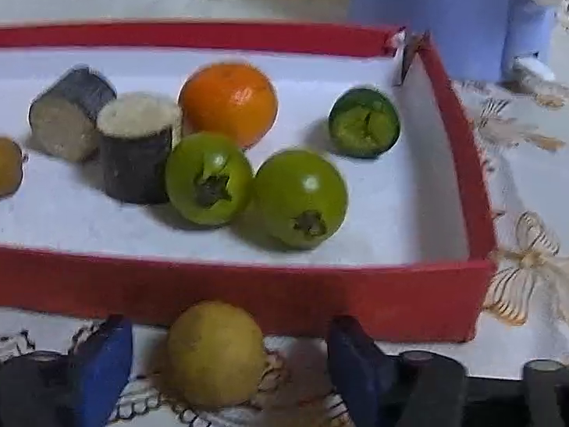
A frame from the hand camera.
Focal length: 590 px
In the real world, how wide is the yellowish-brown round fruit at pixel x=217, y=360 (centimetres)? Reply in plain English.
Around 2.5 cm, I'd say.
